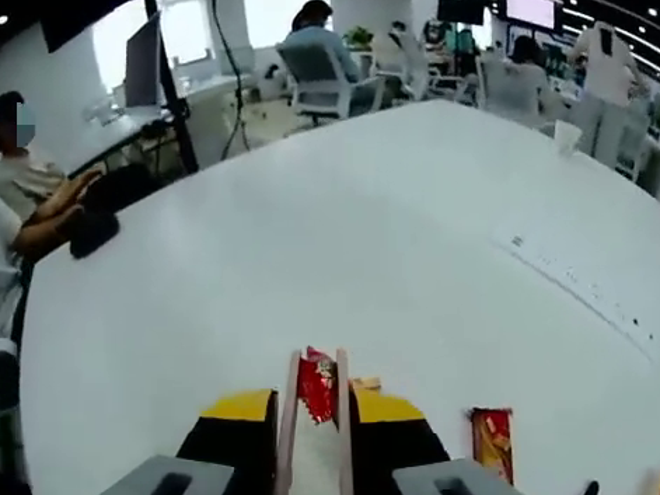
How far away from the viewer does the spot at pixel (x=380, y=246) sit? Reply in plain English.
The depth of the spot at pixel (x=380, y=246) is 23.1 centimetres.
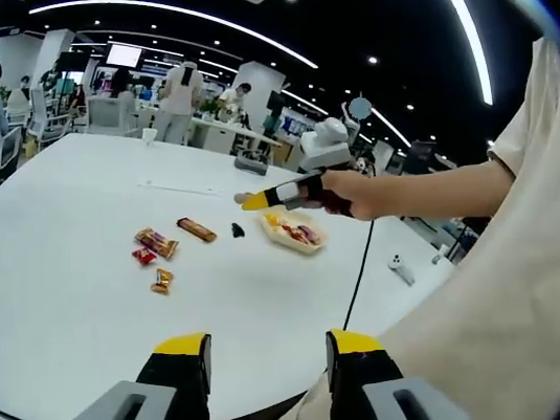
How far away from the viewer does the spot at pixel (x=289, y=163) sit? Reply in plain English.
The depth of the spot at pixel (x=289, y=163) is 499.7 centimetres.
